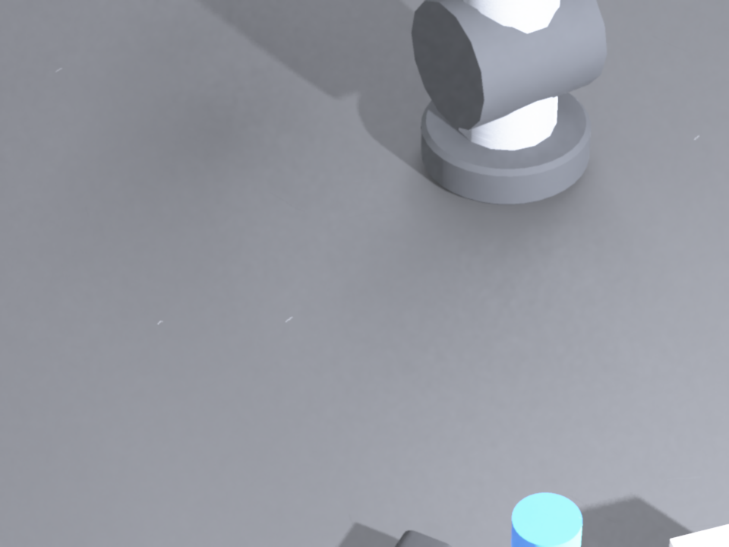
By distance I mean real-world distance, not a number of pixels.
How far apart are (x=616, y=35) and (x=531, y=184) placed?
25.0 cm

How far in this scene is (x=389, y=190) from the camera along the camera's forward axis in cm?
145.2

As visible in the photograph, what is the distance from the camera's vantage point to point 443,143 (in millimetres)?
1437

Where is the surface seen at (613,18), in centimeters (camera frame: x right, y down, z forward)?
(21.8, -22.4, 162.6)

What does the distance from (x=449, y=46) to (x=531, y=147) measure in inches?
4.38

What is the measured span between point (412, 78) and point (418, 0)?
0.398 feet

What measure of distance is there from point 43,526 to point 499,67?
0.465m

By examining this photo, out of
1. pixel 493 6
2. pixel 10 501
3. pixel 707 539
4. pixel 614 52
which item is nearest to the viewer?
pixel 707 539

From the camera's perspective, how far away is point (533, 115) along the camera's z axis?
1414 millimetres

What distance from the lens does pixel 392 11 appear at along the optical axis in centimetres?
164.3

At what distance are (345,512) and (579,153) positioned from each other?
1.260 feet

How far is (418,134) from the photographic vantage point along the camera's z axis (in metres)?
1.506

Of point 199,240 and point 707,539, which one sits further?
point 199,240

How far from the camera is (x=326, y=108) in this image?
5.041 feet

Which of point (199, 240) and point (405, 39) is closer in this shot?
point (199, 240)

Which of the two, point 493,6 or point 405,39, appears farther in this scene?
point 405,39

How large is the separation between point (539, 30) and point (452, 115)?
0.097 m

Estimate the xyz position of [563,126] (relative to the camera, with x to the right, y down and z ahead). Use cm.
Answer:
(15.6, -11.5, 145.0)

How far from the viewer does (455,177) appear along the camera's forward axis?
1.430 meters

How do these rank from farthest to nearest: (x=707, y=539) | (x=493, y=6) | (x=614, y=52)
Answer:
(x=614, y=52)
(x=493, y=6)
(x=707, y=539)

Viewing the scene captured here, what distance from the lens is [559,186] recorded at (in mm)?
1433

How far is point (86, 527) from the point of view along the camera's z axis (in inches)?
47.10

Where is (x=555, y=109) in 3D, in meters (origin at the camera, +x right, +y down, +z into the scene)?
(0.149, -0.128, 1.440)
